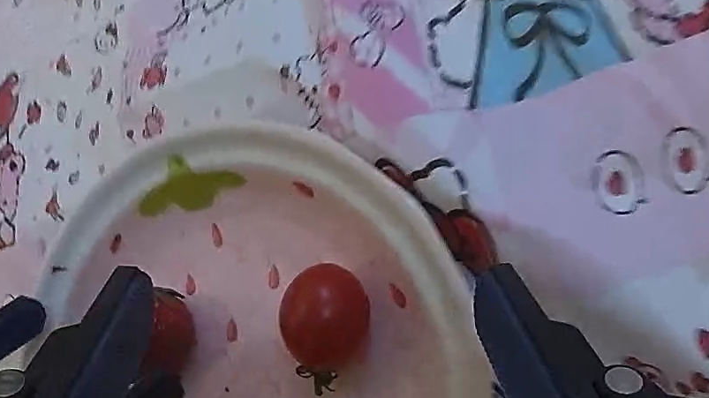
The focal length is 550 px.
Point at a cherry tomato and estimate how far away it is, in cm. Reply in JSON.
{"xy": [323, 316], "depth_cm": 15.7}
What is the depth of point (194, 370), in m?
0.198
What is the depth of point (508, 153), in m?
0.148
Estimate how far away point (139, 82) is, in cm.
23.8
